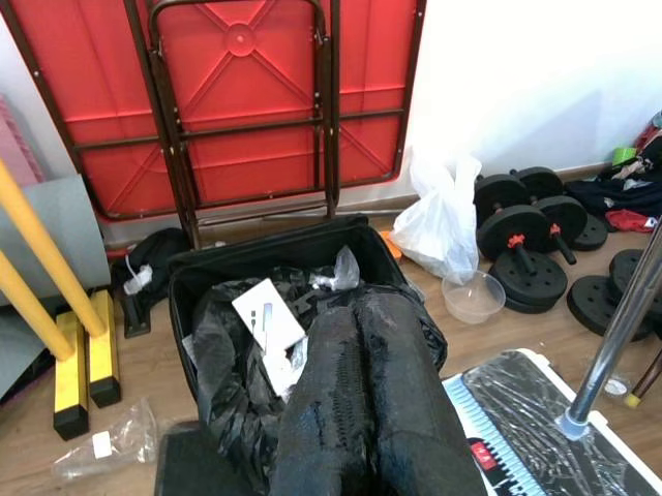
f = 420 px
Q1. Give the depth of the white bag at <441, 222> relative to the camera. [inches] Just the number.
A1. 48.2

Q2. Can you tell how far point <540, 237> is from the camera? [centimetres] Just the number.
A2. 124.7

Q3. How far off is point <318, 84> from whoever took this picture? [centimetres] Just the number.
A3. 100.9

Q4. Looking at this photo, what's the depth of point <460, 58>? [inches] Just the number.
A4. 46.6

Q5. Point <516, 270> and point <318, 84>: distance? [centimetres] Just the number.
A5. 74.6

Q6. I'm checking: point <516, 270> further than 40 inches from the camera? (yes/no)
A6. yes

